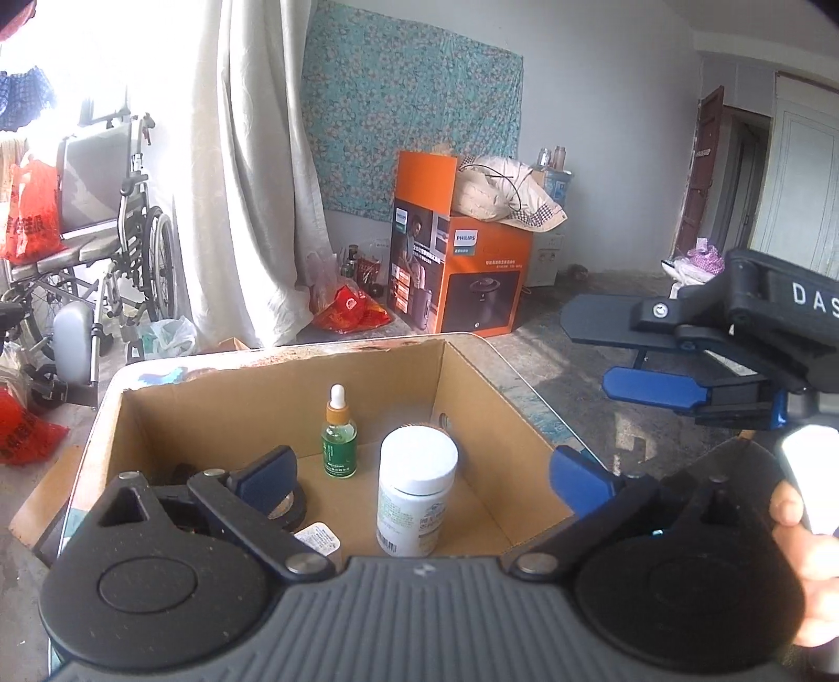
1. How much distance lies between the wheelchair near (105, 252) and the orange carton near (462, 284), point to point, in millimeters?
1295 millimeters.
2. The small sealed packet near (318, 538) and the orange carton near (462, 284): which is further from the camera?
The orange carton.
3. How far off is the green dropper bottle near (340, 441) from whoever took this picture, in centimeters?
34.1 centimeters.
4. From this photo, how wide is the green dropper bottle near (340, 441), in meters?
0.031 meters.
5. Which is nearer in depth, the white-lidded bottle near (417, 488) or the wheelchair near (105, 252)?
The white-lidded bottle.
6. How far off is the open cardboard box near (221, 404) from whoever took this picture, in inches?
12.3 inches.
